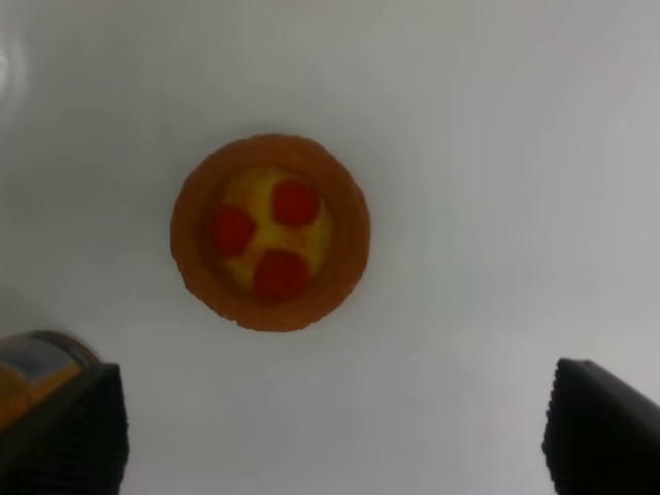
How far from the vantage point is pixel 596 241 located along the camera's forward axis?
0.247 metres

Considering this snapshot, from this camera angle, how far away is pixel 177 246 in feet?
0.747

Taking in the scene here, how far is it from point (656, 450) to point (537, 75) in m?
0.187

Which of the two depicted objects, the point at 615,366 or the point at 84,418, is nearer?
the point at 84,418

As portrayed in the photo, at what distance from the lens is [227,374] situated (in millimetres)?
258

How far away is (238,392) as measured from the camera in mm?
258

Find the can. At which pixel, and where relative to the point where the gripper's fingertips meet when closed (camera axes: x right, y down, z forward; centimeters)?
[31,374], offset (-10.9, 1.3, 10.1)

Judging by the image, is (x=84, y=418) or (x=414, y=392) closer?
(x=84, y=418)

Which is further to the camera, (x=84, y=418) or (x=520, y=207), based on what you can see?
(x=520, y=207)

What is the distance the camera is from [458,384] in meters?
0.252

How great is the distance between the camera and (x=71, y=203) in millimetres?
261

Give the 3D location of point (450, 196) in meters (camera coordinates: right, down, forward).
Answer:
(0.049, -0.022, 0.251)

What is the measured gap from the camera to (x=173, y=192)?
0.847 ft

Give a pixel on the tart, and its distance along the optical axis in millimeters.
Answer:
[270,232], 225 millimeters

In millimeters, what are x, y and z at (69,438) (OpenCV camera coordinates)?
(-42, 30, 102)

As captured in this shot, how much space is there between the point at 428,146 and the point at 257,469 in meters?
0.150

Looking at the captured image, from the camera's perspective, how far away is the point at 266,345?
0.257 metres

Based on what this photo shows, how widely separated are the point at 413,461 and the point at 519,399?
0.162 ft

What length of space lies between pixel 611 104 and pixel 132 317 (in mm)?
211
